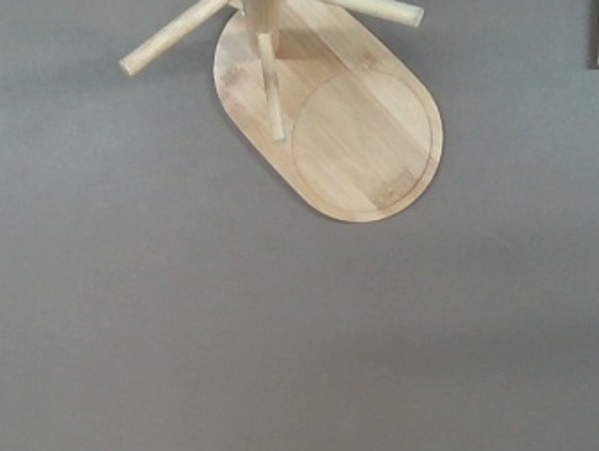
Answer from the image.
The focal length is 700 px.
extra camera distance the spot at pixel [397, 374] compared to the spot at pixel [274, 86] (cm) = 13.4
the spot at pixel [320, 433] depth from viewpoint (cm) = 64.1
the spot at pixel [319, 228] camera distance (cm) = 62.6
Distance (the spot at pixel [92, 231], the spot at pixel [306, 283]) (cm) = 19.9
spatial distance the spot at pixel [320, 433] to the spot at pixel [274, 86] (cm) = 32.5
